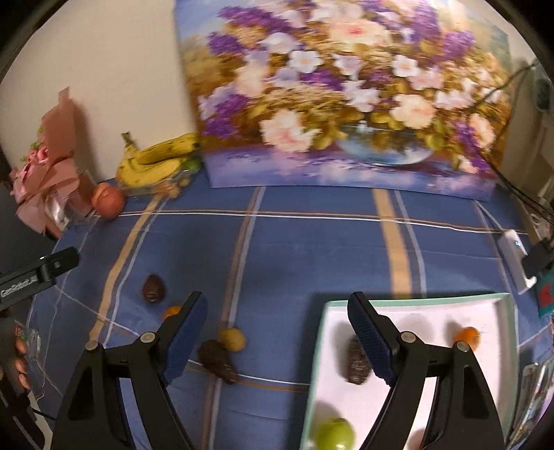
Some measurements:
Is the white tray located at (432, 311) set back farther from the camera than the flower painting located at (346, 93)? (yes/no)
no
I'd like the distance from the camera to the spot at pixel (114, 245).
around 33.2 cm
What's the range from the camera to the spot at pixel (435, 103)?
around 20.6 cm
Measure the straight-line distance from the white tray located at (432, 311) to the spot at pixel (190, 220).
around 38.4 cm
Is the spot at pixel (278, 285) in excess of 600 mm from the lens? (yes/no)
no
